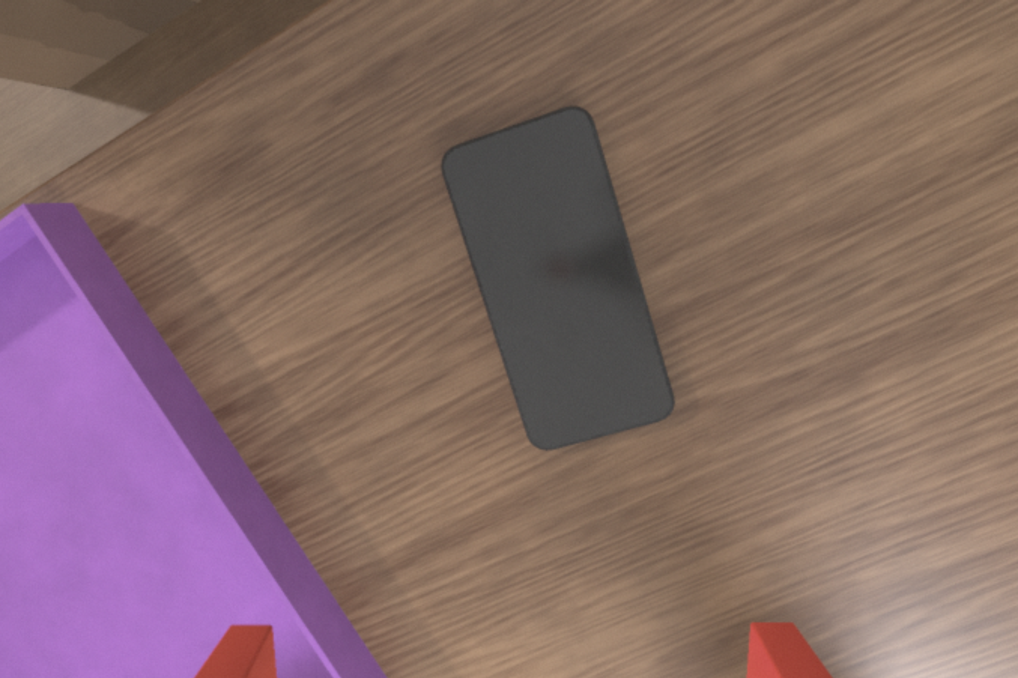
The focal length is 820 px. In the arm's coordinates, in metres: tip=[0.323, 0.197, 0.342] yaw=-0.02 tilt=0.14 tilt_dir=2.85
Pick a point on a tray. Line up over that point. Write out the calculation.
Tray: pixel (69, 505)
Spot straight below the gripper: (586, 329)
Gap right in the image ≈ -0.287 m
Gap up in the image ≈ -0.106 m
Image right, in the arm's axes = (cos(yaw), sin(yaw)) = (cos(-0.02), sin(-0.02)) = (1.000, -0.020)
Image up, in the arm's axes = (-sin(yaw), cos(yaw)) = (0.020, 1.000)
Move = gap right × image right + gap up × image up = -0.287 × (1.000, -0.020) + (-0.106) × (0.020, 1.000) = (-0.289, -0.100) m
Goal = tip + move = (0.323, 0.197) + (-0.289, -0.100) = (0.034, 0.097) m
Distance to move = √((-0.289)² + (-0.100)²) = 0.306 m
Already lined up (within 0.02 m)? 0.306 ≥ 0.02, so no
